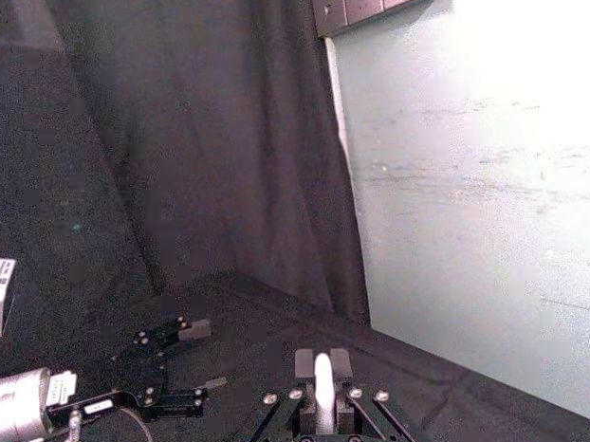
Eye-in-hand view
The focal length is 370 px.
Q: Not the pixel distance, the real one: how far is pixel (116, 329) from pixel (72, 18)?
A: 565mm
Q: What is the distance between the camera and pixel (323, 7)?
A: 765mm
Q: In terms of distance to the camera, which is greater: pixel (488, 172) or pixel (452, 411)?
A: Pixel (488, 172)
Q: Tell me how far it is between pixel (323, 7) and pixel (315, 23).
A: 38mm
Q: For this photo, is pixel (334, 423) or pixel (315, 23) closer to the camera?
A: Pixel (334, 423)
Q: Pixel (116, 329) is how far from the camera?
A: 708mm
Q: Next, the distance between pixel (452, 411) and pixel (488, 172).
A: 426mm
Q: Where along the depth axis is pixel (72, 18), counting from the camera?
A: 643mm
